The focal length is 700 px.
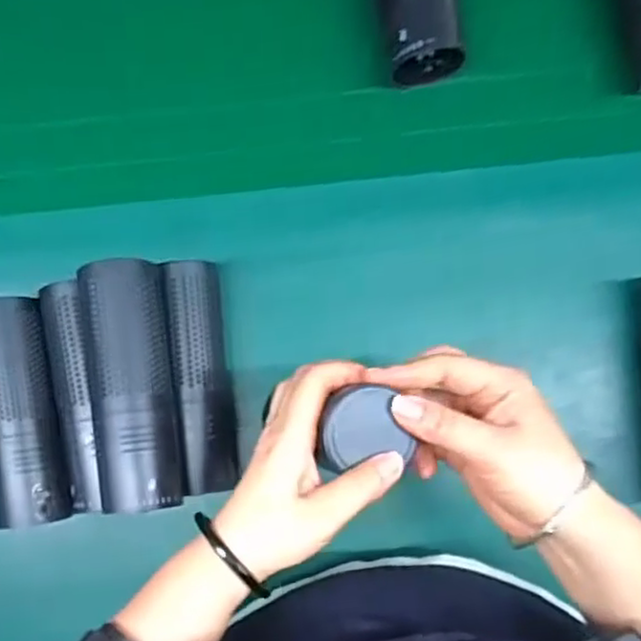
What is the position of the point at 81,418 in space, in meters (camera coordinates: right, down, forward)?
(-0.170, 0.071, 0.477)

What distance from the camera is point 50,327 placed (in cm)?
49.4

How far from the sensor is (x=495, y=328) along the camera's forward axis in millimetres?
572

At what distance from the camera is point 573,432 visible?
1.839ft

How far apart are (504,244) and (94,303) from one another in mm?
343

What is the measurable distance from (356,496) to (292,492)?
1.34 inches

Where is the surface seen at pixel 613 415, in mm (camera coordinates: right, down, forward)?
(219, 78, 555)

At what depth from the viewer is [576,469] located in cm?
37.7

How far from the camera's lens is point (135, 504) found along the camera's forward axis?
430 millimetres

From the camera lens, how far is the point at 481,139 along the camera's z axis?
92.8 centimetres

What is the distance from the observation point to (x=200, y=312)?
502 millimetres

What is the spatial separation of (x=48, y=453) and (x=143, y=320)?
127mm

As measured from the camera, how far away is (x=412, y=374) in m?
0.393

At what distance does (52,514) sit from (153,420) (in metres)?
0.111

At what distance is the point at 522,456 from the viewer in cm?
36.9

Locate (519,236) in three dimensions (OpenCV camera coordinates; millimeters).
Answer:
(160, -60, 628)
